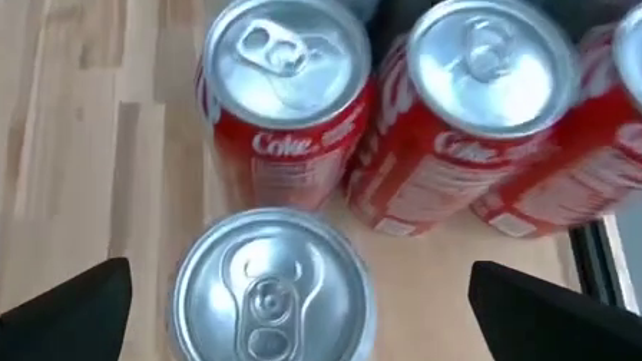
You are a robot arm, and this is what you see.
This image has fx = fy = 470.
Q: To line the tool tip up with the silver Diet Coke can near 272,311, do you move up or down in the image?
A: down
Q: how far forward must the claw go to be level with the silver Diet Coke can near 272,311
Answer in cm. Digits only.
A: 1.3
Q: left/right distance from the fingertips to the silver Diet Coke can near 272,311
Answer in cm. Digits only. Positive means right.
A: -0.9
